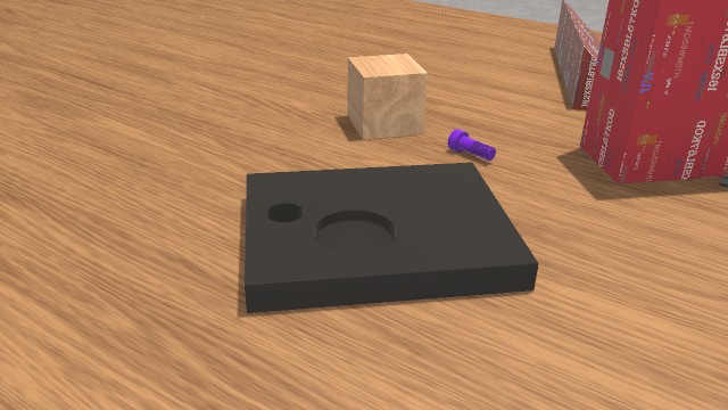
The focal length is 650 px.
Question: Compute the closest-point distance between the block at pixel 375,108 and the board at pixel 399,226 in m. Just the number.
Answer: 0.06

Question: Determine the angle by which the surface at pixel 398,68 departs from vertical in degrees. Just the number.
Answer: 90

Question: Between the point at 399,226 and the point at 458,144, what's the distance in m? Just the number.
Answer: 0.11

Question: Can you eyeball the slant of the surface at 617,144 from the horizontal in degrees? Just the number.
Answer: 90

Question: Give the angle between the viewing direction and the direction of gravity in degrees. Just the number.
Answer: 60

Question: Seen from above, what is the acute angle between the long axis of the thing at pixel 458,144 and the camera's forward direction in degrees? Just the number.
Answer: 43

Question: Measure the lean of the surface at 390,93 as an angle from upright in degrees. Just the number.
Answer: 0

